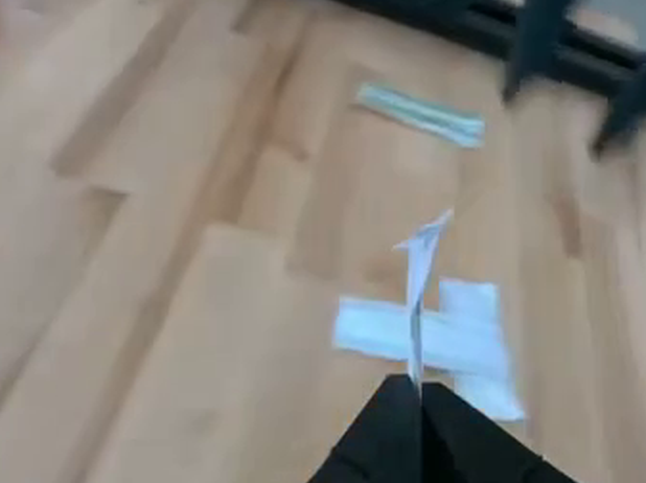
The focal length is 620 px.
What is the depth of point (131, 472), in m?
0.236
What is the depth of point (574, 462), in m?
0.295
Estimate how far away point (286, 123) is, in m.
0.392
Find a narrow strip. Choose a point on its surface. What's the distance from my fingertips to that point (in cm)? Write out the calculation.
Where the fingertips would meet: pixel (425, 407), depth ≈ 11.0 cm
Narrow strip: pixel (420, 112), depth ≈ 44.2 cm
Ahead = object depth - fingertip depth = 44.2 - 11.0 = 33.2 cm
Right of the fingertips ≈ 2.8 cm
Down from the fingertips ≈ -15.2 cm
Distance = √(ahead² + right² + down²) = √(33.2² + 2.8² + (-15.2)²) = 36.6 cm
